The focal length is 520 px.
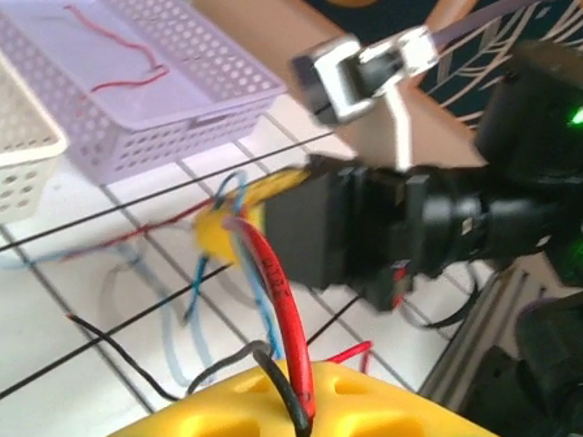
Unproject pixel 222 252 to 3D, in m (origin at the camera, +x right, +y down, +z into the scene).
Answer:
(-0.033, 0.016, 0.251)

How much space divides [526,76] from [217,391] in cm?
22.9

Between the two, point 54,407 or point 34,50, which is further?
point 34,50

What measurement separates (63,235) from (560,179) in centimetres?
35.5

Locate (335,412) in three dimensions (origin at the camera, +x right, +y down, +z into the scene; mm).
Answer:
(6, 27, 73)

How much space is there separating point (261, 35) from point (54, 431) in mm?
705

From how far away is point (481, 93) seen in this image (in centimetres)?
70.1

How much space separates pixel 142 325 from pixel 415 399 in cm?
34.0

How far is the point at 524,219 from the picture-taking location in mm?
286

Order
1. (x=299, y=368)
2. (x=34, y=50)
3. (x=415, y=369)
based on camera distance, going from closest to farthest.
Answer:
(x=299, y=368)
(x=34, y=50)
(x=415, y=369)

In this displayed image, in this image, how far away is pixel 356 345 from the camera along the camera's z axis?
0.471 m

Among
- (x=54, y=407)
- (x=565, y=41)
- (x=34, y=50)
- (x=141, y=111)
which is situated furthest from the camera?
(x=565, y=41)

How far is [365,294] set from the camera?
0.254 metres

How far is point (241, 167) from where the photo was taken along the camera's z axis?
59.4 centimetres

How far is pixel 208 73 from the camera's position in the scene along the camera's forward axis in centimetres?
65.5

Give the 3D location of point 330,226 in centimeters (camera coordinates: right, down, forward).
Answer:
(1.9, 0.4, 25.4)

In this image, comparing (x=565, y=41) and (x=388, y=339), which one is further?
(x=565, y=41)

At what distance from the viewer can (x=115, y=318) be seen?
38.2 centimetres

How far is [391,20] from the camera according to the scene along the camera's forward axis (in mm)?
736

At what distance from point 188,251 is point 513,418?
0.313m

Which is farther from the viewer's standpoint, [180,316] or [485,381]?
[485,381]

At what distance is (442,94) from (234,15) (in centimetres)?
38.6

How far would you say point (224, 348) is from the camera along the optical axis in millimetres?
408
